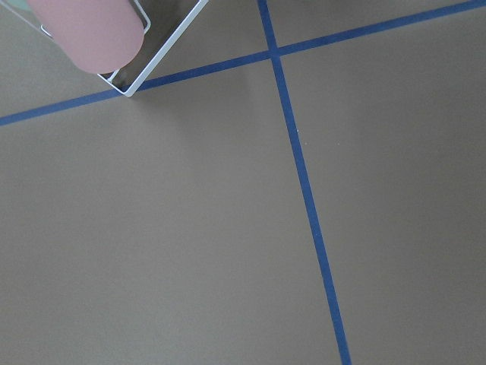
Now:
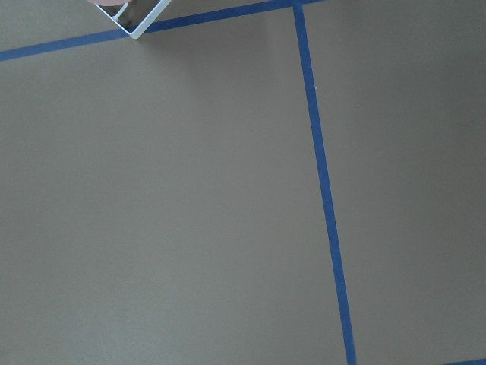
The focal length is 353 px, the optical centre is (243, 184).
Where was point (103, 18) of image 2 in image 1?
[99, 80]
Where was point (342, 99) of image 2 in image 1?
[323, 139]
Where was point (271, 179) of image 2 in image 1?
[262, 218]
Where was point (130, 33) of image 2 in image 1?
[124, 92]
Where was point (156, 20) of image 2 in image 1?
[147, 78]
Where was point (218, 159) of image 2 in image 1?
[211, 202]
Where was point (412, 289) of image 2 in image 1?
[406, 316]
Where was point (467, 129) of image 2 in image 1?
[443, 159]
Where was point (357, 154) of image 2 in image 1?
[341, 189]
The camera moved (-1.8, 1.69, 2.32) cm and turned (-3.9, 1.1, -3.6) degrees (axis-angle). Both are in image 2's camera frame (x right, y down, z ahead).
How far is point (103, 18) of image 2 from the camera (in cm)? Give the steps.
Match in image 1: (99, 80)
Lens distortion: small
With the camera's turn undone = (99, 80) rotated by (3.9, -1.1, 3.6) degrees = (95, 43)
Disparity in y = 43 - 18 = 25 px
Pixels from centre = 43 - 184 = -141 px
Depth = (focal length × move down - pixels from centre × move ahead) / disparity = (353 × 1.69 - (-141) × 2.32) / 25 = (596.57 - (-327.12)) / 25 = 923.69 / 25 = 36.9 cm
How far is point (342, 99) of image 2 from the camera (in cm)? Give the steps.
Match in image 1: (323, 139)
Lens distortion: small
With the camera's turn undone = (323, 139) rotated by (3.9, -1.1, 3.6) degrees = (320, 120)
Disparity in x = 320 - 342 = -22 px
Pixels from centre = 320 - 243 = 77 px
Depth = (focal length × move right - pixels from centre × move ahead) / disparity = (353 × (-1.8) - 77 × 2.32) / (-22) = (-635.4 - 178.64) / (-22) = -814.04 / (-22) = 37.0 cm
